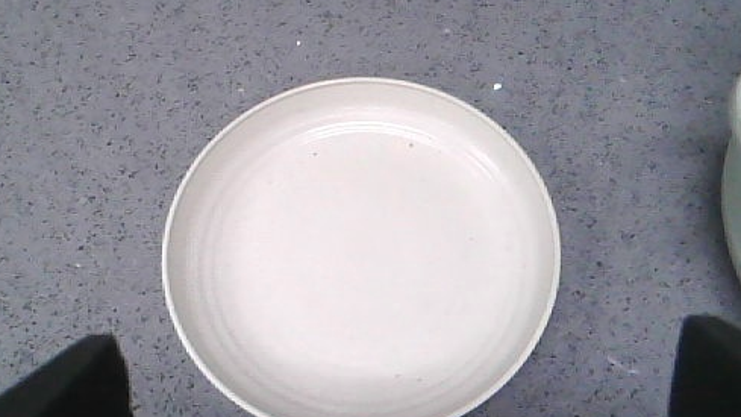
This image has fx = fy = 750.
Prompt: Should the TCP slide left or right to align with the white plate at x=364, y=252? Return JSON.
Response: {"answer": "left"}

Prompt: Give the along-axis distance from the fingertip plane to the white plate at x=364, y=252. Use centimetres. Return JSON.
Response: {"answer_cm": 24.8}

